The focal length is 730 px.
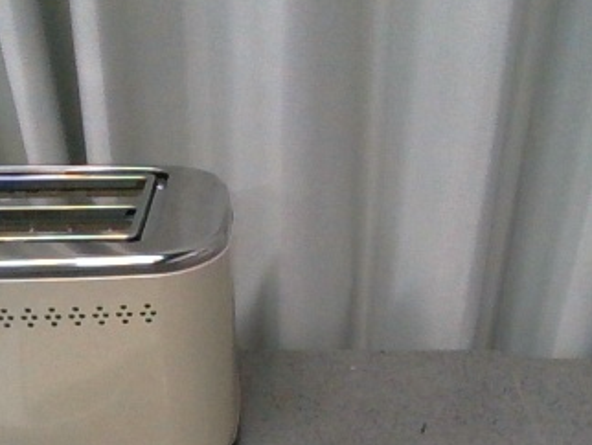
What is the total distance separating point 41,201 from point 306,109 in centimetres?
21.5

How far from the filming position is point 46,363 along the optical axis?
414 millimetres

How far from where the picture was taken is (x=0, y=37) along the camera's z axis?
0.54m

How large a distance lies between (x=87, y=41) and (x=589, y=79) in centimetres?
37.6

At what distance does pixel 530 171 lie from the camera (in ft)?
2.05

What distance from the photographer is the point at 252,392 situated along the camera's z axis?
582 mm

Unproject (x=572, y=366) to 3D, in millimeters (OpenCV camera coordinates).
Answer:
(238, 125, 630)

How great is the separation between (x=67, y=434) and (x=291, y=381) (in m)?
0.21

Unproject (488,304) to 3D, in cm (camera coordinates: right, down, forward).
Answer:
(17.1, 7.4, 65.8)

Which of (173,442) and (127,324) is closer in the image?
(127,324)

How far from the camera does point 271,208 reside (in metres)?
0.61

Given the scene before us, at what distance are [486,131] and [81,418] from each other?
356 millimetres

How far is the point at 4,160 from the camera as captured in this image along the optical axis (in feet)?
1.94

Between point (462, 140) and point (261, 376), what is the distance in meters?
0.25

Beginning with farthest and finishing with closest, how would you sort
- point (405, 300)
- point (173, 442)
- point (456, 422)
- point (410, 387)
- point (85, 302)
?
point (405, 300)
point (410, 387)
point (456, 422)
point (173, 442)
point (85, 302)

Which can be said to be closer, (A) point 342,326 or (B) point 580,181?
(B) point 580,181

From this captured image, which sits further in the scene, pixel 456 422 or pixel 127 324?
pixel 456 422

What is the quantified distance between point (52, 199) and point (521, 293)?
0.42 meters

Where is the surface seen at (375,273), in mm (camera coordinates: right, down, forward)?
(71, 46, 658)

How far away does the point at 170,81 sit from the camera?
591mm

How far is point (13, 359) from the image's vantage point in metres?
0.41

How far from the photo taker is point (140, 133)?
59.4 cm

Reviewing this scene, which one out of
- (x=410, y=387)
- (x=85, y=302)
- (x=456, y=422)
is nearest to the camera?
(x=85, y=302)
